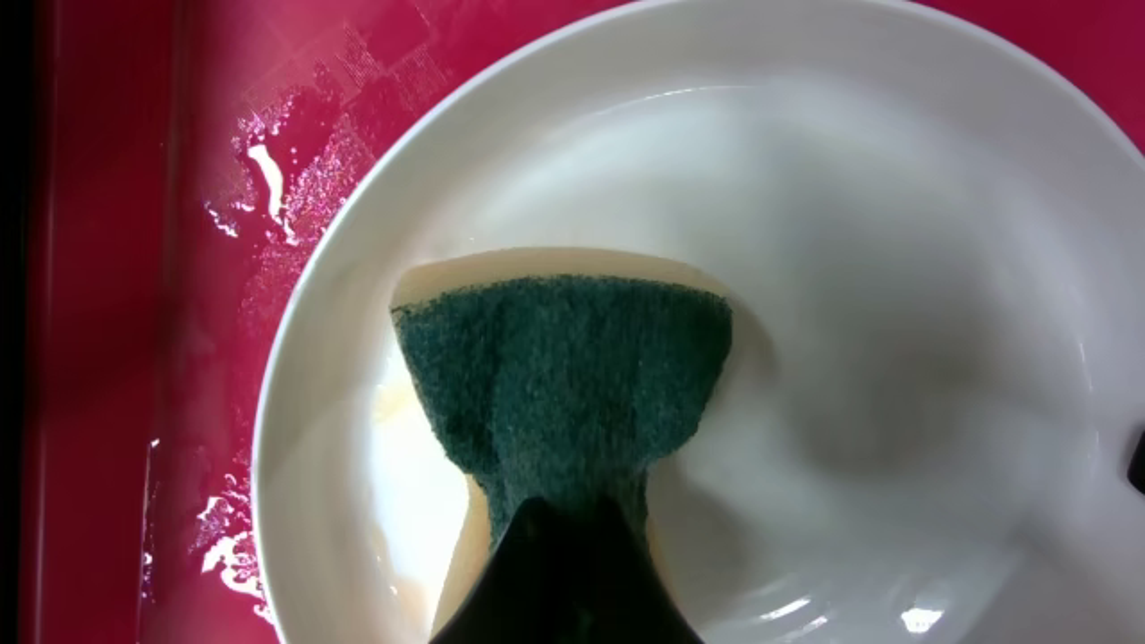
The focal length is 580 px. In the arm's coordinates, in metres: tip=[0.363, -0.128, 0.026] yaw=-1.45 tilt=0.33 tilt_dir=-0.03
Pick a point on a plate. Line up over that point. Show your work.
Plate: pixel (829, 149)
Spot straight below the gripper: (562, 469)
Offset right in the image: about 0.052 m
Offset up in the image: about 0.065 m
Image right, in the arm's axes = (cos(yaw), sin(yaw)) = (cos(-1.45), sin(-1.45)) = (0.121, -0.993)
Image up, in the arm's axes = (-sin(yaw), cos(yaw)) = (0.993, 0.121)
Move = offset right * image right + offset up * image up = 0.052 * (0.121, -0.993) + 0.065 * (0.993, 0.121) = (0.071, -0.044) m
Goal = tip + move = (0.363, -0.128) + (0.071, -0.044) = (0.434, -0.172) m
Distance to move = sqrt(0.071^2 + (-0.044)^2) = 0.084 m
Lined up already (within 0.02 m)? 0.084 >= 0.02, so no
